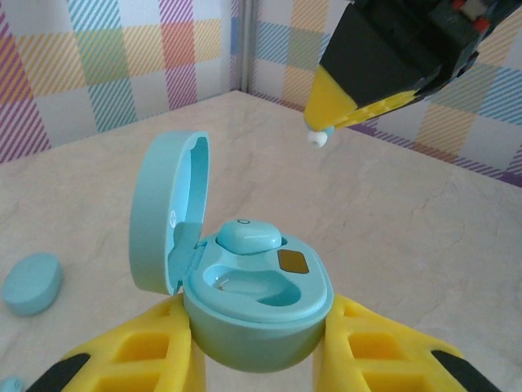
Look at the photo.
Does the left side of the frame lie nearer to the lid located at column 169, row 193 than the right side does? yes
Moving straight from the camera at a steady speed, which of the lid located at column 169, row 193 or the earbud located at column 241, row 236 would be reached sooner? the lid
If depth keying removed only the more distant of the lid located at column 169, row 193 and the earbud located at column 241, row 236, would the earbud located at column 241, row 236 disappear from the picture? yes
